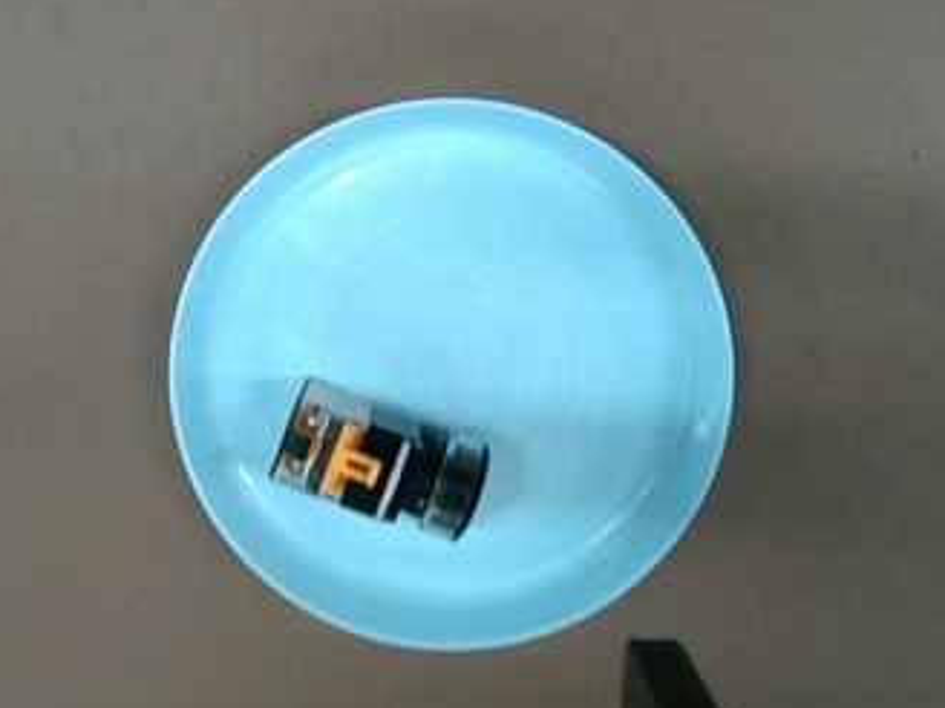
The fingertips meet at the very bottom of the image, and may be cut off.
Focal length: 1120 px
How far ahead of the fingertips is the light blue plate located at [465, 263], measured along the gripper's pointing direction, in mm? 219
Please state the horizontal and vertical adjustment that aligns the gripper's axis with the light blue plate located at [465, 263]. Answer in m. right by 0.044 and up by 0.048
